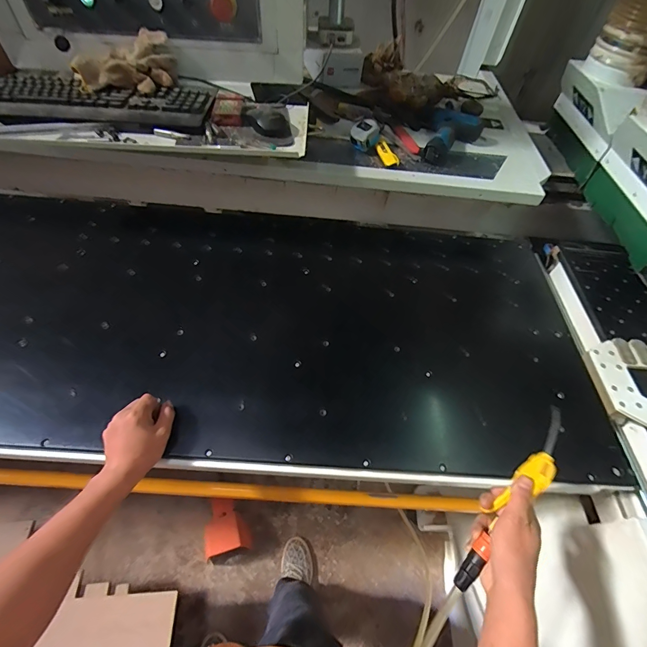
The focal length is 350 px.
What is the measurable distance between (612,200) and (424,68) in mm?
811

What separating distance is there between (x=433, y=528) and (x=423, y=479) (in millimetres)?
955

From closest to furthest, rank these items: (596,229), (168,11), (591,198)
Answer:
1. (168,11)
2. (591,198)
3. (596,229)

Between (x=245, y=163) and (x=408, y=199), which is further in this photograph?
(x=408, y=199)

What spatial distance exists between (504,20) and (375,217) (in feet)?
2.212

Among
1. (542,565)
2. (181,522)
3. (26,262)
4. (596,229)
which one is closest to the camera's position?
(542,565)

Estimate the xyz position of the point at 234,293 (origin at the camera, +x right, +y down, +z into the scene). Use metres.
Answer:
(-0.194, -0.064, 0.756)

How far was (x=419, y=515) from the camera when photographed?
1.330m

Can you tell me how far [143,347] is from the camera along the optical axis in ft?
2.231

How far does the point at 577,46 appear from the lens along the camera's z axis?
1.312 metres

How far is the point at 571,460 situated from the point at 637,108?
85.1 centimetres

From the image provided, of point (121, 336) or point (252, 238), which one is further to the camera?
point (252, 238)

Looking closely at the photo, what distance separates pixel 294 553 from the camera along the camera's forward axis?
126.8 centimetres

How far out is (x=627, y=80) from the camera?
2.683 feet

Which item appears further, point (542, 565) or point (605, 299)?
point (605, 299)

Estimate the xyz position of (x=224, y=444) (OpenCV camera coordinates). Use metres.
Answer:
(-0.161, 0.197, 0.567)

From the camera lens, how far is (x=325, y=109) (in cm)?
94.1

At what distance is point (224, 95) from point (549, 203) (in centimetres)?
103.3

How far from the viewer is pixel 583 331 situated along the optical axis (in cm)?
75.9

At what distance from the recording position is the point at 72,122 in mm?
753

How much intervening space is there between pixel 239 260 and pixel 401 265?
377mm

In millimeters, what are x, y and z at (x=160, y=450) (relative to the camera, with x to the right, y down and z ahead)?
(-247, 191, 526)

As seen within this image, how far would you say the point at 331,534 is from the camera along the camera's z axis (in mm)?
1342
